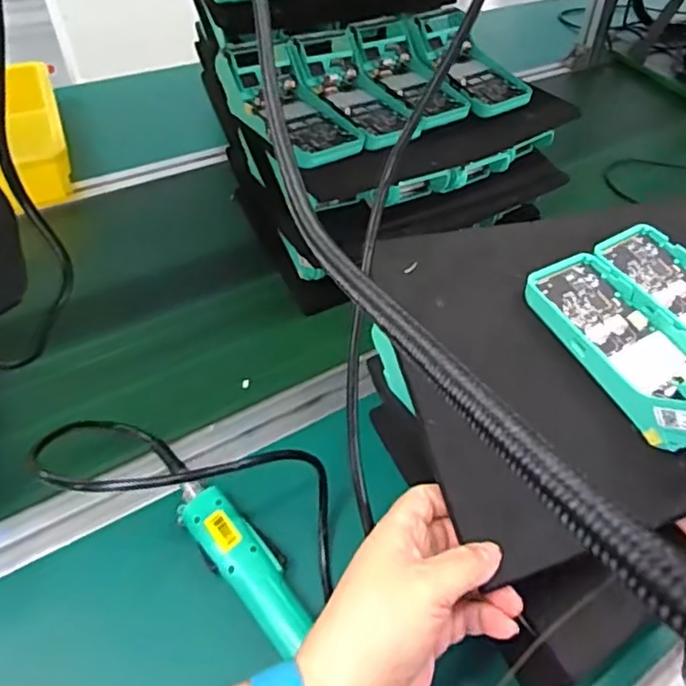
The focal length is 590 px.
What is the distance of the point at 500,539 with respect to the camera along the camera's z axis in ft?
1.155

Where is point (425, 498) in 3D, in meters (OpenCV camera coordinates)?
(0.051, 0.084, 0.367)

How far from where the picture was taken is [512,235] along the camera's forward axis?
1.650 ft

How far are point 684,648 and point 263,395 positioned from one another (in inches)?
22.39

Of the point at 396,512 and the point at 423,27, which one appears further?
the point at 423,27

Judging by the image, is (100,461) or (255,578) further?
(100,461)

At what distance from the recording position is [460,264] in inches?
18.47

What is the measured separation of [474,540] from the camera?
0.355 m

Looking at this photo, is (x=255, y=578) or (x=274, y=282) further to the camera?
(x=274, y=282)

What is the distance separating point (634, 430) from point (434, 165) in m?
0.301

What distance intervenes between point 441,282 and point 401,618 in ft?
0.773

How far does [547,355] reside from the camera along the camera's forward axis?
16.74 inches

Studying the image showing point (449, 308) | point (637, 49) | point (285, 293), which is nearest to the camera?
point (449, 308)

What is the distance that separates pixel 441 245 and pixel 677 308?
0.193m

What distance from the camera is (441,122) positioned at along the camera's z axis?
23.64 inches

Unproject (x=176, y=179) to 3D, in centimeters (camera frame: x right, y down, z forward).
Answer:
(-23.6, -24.5, 84.9)

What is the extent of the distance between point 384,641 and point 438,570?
41mm

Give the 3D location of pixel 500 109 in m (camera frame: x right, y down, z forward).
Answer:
(0.181, -0.268, 0.617)

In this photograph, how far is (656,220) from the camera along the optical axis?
1.716 ft

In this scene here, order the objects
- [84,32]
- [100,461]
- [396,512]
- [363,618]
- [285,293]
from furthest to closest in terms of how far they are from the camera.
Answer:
[84,32] → [285,293] → [100,461] → [396,512] → [363,618]

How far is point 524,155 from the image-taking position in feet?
2.204

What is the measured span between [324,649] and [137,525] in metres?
0.272

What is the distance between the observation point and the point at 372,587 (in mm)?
310
